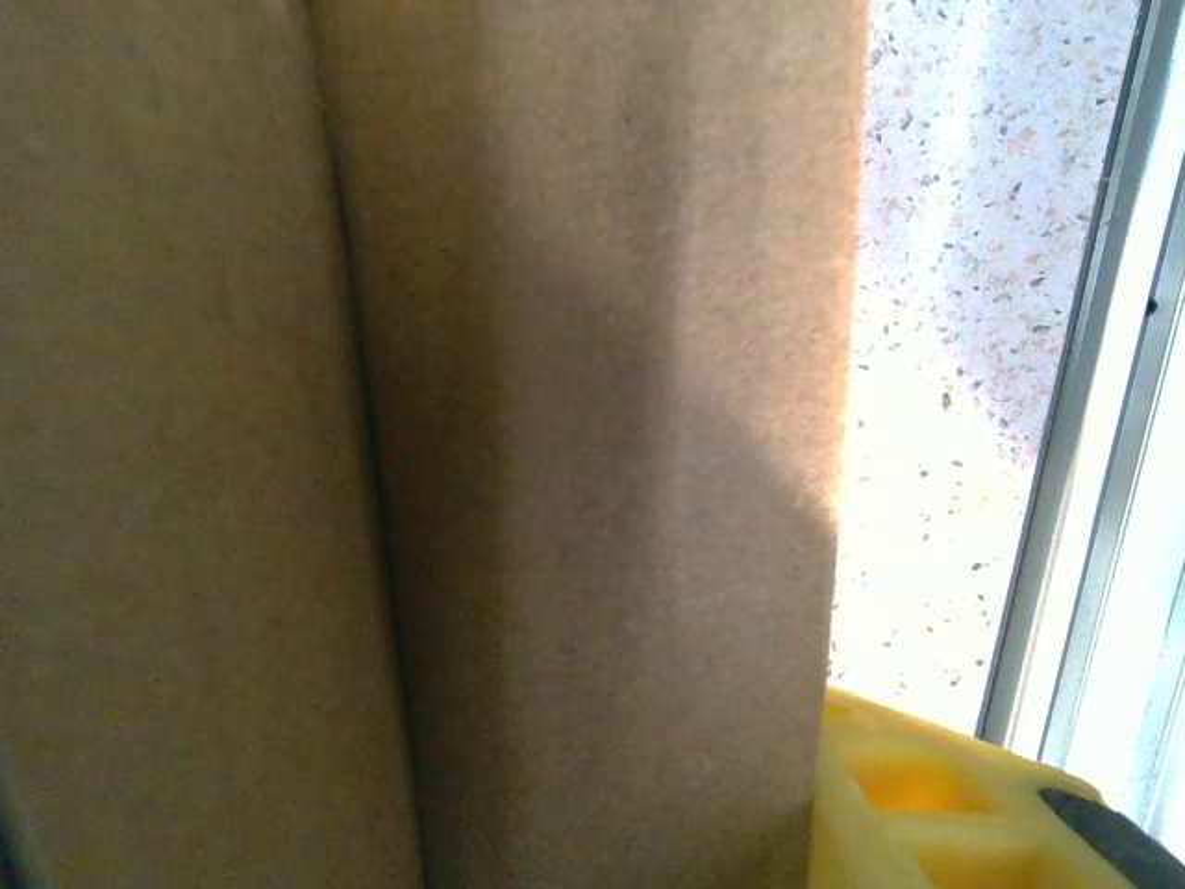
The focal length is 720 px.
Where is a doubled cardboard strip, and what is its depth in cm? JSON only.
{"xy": [602, 193], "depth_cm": 4.8}
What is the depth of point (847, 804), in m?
0.059
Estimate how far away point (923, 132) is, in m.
0.201
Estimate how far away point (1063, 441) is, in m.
0.214
